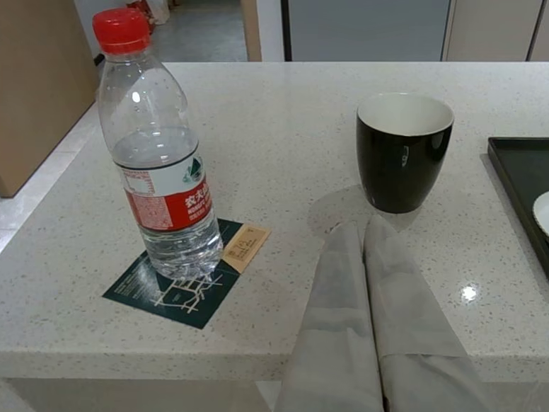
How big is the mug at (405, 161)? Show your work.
Real size ≈ 11.9 cm
Edge pixels: (405, 93), (405, 212)
Apparent size = 212 - 93 = 119 px
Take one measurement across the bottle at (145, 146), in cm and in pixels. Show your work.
Real size ≈ 5.9 cm
Edge pixels: (112, 157), (194, 132)
Apparent size = √((194 - 112)² + (157 - 132)²) = 86 px
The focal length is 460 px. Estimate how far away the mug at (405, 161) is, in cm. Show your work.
Depth = focal length × real size / apparent size = 460 × 11.9 / 119 = 46.0 cm
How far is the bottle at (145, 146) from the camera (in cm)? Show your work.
Depth = focal length × real size / apparent size = 460 × 5.9 / 86 = 31.6 cm
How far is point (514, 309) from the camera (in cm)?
37.9
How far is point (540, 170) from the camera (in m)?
0.523
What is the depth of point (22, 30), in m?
1.832
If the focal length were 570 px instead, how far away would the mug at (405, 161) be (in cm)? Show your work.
Depth = focal length × real size / apparent size = 570 × 11.9 / 119 = 57.0 cm
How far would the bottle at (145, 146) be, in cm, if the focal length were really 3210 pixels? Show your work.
Depth = focal length × real size / apparent size = 3210 × 5.9 / 86 = 220.2 cm
